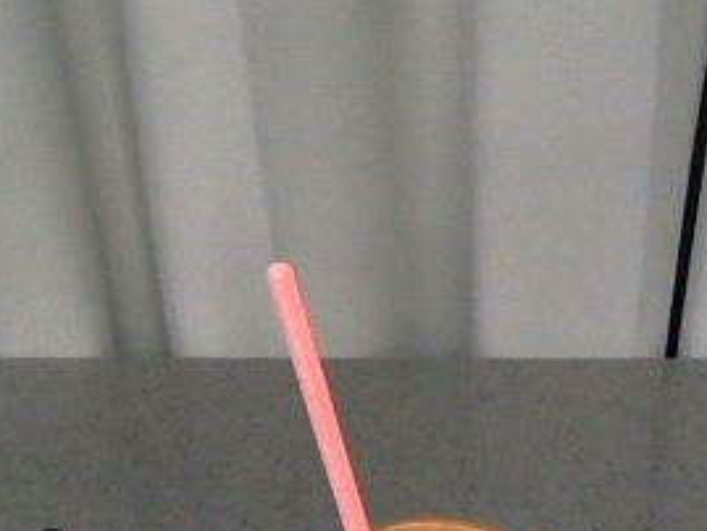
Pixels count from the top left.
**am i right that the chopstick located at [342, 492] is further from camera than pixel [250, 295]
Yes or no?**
No.

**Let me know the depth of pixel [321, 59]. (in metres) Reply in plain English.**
From the viewpoint of this photo, pixel [321, 59] is 0.587m away.

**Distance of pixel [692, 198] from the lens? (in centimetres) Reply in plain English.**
From the viewpoint of this photo, pixel [692, 198] is 63.7cm away.

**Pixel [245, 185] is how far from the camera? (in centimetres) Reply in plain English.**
From where the picture was taken, pixel [245, 185] is about 61.5cm away.

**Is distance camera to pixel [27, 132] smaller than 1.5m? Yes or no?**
Yes.

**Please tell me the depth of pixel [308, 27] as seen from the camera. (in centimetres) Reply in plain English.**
The camera is separated from pixel [308, 27] by 57.6cm.

